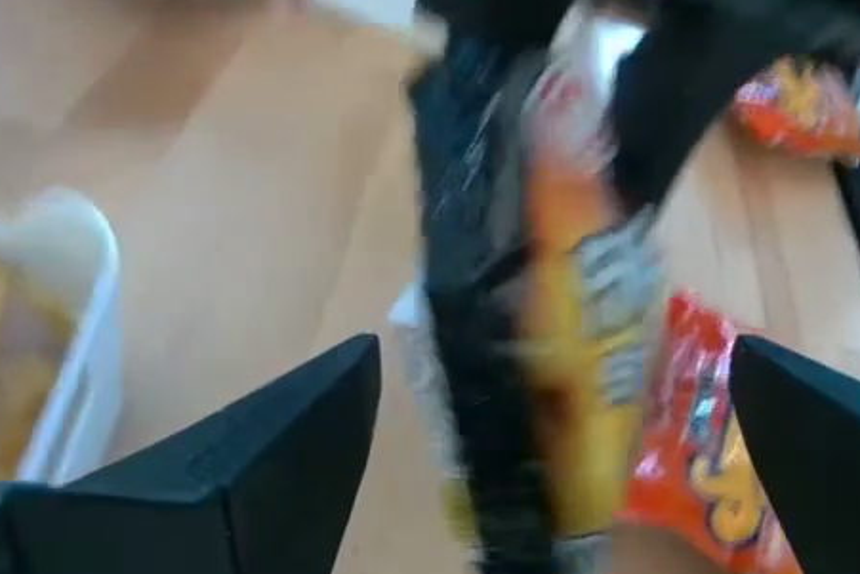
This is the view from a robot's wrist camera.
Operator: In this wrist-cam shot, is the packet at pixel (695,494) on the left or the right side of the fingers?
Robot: right
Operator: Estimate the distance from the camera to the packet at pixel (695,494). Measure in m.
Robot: 0.224
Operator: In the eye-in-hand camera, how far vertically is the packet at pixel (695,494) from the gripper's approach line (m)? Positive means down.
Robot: 0.105
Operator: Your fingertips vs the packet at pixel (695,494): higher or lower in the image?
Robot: higher
